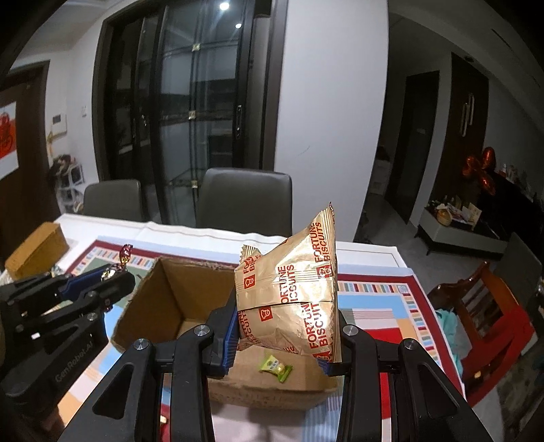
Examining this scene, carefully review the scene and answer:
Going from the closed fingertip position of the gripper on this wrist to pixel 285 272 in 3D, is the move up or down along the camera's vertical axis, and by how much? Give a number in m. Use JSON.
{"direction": "up", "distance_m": 0.021}

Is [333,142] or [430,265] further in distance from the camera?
[430,265]

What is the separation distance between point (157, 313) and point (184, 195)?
142.6cm

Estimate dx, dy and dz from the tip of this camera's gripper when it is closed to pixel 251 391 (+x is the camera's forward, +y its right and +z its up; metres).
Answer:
(0.010, -0.021, -0.095)

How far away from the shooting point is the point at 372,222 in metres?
2.322

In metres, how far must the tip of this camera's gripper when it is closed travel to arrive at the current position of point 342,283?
0.373

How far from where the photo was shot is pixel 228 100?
3.599 feet

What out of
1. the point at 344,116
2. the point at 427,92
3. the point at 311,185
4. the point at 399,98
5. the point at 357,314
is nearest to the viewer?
the point at 357,314

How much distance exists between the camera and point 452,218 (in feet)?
5.054

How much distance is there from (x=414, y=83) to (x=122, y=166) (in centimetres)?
379.1

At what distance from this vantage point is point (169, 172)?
4.626 ft

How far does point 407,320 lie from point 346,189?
98.6 centimetres

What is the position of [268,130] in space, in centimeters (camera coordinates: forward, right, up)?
(108.5, -3.8, 58.8)

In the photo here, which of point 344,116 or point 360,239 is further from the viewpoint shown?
point 360,239

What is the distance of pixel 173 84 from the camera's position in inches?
40.64

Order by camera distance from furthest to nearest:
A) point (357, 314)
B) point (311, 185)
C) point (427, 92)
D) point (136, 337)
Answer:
point (427, 92) → point (311, 185) → point (357, 314) → point (136, 337)

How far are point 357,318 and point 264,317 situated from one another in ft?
1.192

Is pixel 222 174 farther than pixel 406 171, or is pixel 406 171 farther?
pixel 406 171

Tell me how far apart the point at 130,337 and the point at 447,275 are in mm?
2341

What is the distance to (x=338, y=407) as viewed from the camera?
0.732 ft

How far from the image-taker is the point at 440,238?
1654mm

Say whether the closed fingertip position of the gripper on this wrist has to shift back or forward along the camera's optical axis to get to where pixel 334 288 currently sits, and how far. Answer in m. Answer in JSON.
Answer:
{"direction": "back", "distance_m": 0.053}

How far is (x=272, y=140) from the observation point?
1.117 metres

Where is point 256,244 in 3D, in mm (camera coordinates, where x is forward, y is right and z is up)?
(567, -51, -28)

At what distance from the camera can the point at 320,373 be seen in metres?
0.205

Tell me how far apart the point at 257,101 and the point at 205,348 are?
1314 mm

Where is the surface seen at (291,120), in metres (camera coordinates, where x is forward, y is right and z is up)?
(1.041, 0.091, 0.629)
